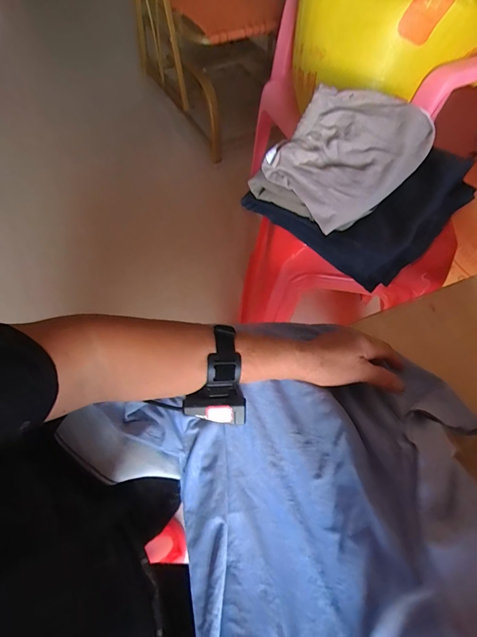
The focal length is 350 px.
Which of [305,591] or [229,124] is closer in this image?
[305,591]

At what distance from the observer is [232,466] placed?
1.299ft

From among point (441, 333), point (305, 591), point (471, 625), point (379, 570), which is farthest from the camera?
point (441, 333)

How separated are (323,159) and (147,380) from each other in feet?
1.380

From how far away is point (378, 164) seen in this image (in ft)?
1.723

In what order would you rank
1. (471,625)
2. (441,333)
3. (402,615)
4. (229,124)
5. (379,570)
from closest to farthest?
(471,625) → (402,615) → (379,570) → (441,333) → (229,124)

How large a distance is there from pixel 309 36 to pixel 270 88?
0.321m

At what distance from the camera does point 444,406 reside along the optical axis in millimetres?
415

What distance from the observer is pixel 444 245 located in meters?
0.599

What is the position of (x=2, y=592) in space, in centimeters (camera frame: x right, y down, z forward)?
(-15.2, 17.6, 22.2)

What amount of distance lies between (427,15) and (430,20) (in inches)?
0.41

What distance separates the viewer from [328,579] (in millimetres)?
346

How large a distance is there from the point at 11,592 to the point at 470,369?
55.2 cm

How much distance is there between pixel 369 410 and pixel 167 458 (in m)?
0.236

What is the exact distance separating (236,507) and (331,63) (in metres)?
0.871

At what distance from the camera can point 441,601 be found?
23.6 cm

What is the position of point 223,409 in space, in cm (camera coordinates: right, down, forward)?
(-1.7, 10.0, 38.0)

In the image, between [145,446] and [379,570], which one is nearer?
[379,570]

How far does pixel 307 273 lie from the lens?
0.613m

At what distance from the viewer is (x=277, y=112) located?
1131 millimetres

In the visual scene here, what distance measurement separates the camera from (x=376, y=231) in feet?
1.712

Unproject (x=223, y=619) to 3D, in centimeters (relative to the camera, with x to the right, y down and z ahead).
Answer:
(-1.4, 28.4, 32.6)

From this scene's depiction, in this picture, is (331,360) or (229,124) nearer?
(331,360)
